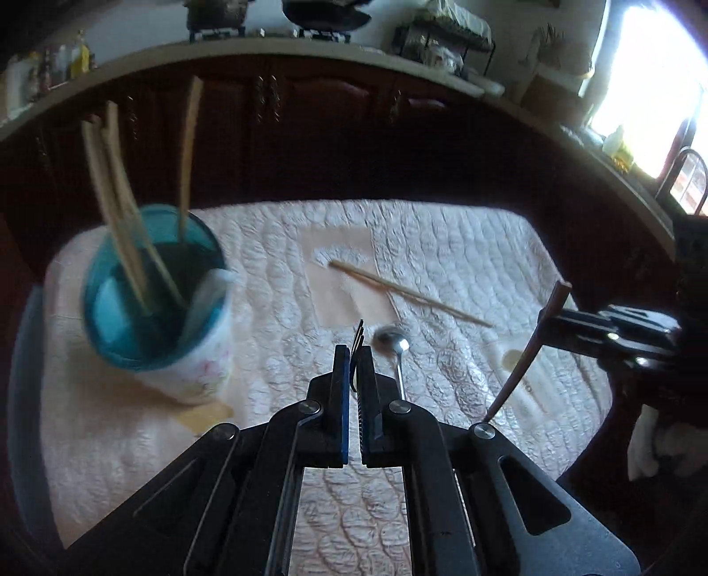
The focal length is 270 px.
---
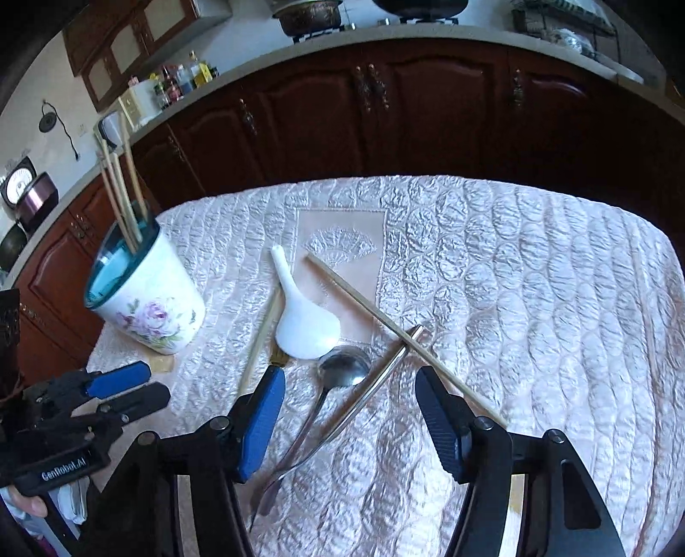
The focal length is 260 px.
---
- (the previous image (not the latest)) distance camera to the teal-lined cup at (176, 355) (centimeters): 13.6
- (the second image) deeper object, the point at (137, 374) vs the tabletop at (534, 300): tabletop at (534, 300)
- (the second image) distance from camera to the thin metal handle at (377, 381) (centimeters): 19.5
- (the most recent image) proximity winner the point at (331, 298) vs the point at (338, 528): point at (338, 528)
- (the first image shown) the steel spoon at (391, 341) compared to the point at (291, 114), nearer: steel spoon at (391, 341)
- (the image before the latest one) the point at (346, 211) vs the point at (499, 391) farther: point at (346, 211)
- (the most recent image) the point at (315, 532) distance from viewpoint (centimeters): 13.2
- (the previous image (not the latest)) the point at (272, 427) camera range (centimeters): 7.1
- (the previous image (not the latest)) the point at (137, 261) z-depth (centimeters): 17.0
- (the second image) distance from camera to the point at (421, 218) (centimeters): 24.2
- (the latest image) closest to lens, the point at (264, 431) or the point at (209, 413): point at (264, 431)
